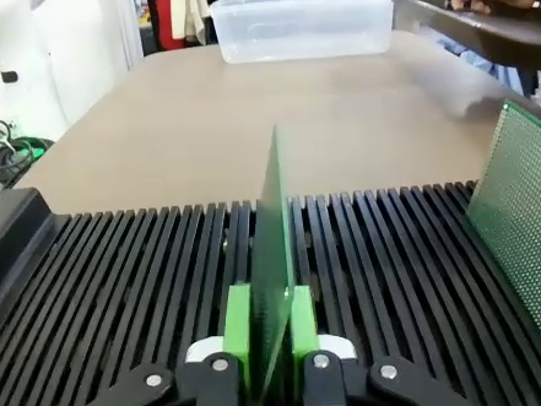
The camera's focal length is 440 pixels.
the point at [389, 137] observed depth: 40 centimeters
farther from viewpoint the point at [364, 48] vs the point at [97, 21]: the point at [97, 21]
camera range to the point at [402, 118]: 45 centimeters
